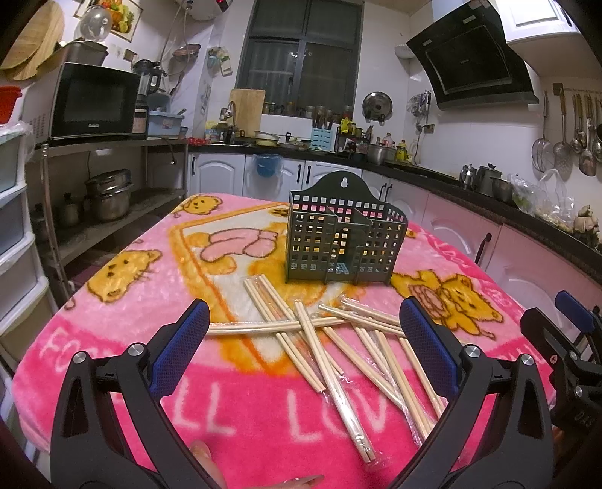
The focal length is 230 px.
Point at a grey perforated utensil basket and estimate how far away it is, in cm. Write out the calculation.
Location: (362, 223)
Endpoints: (345, 281), (349, 172)
Apparent size = √((349 - 345)² + (281 - 172)²) = 109 px
True size ≈ 17.4 cm
Distance from the camera = focal length · true size / apparent size = 230 · 17.4 / 109 = 36.7 cm
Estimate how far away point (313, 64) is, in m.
1.79
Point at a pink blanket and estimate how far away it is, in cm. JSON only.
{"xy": [241, 398], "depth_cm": 15.5}
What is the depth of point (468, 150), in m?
1.11
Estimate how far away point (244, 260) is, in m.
0.38
